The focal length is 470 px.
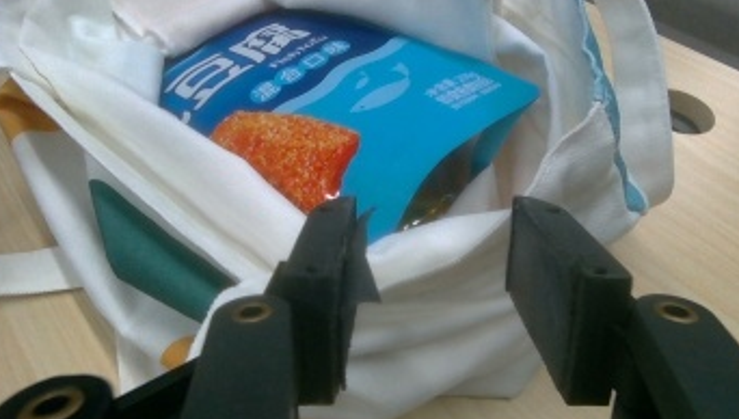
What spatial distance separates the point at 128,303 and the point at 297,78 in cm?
12.3

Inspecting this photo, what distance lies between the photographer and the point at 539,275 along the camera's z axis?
0.280ft

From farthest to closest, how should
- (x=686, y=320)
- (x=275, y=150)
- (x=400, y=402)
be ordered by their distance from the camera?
(x=275, y=150) > (x=400, y=402) > (x=686, y=320)

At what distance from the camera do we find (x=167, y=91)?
24.7 cm

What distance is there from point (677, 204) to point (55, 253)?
354 mm

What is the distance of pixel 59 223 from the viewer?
0.719ft

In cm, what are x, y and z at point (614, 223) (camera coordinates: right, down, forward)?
(8.4, 0.5, 15.7)

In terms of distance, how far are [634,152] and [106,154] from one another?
234 mm

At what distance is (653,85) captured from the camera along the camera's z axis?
0.21 metres

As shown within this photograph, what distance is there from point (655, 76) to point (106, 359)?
0.29m

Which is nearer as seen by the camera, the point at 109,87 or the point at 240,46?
the point at 109,87

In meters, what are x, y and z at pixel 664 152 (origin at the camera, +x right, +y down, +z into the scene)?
(0.139, -0.027, 0.214)

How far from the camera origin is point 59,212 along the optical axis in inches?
8.69

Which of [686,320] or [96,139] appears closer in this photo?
[686,320]

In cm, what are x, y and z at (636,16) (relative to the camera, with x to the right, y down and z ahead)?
(12.5, -9.1, 21.1)

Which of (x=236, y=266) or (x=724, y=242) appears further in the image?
(x=724, y=242)

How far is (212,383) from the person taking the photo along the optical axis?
5.7 cm

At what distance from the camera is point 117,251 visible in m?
0.18

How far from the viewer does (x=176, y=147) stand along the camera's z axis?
181mm

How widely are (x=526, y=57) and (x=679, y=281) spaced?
0.15 metres

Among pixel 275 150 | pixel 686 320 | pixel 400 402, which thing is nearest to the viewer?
pixel 686 320

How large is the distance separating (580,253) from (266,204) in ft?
0.37

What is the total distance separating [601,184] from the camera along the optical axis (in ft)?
0.48
